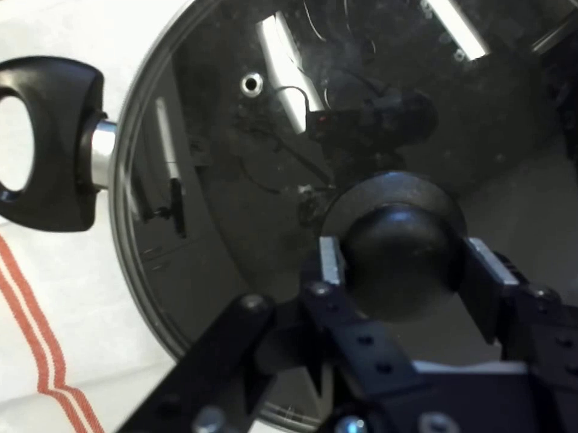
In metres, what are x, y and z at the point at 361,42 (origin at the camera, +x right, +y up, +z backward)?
(0.028, 0.068, -0.171)

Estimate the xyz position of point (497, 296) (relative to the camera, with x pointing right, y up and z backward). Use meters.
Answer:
(0.063, -0.024, -0.130)

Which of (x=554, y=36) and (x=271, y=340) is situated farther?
(x=554, y=36)

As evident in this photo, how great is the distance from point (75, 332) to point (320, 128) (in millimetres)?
299

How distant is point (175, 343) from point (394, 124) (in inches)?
5.96

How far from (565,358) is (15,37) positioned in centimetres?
34.7

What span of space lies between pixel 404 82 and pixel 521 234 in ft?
0.28

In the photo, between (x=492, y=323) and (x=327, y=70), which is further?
(x=327, y=70)

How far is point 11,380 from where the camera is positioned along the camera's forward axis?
0.40 metres

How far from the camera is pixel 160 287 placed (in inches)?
8.70

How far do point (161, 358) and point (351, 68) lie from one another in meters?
0.30

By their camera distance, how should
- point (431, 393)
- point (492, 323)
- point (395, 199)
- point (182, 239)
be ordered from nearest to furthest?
point (431, 393) < point (492, 323) < point (395, 199) < point (182, 239)

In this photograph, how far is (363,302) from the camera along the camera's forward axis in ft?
0.52

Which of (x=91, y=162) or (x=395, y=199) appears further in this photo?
(x=91, y=162)

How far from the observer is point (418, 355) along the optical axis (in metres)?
0.20

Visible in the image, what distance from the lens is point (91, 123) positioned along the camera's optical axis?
0.703ft

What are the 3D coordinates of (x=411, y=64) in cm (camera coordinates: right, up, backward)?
(4.8, 6.0, -17.2)

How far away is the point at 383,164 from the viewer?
0.603 ft

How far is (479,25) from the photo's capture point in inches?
6.55

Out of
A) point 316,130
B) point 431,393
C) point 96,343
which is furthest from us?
point 96,343

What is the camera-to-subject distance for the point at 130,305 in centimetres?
36.1

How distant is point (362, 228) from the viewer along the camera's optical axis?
156 mm

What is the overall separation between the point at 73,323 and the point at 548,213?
1.159 ft
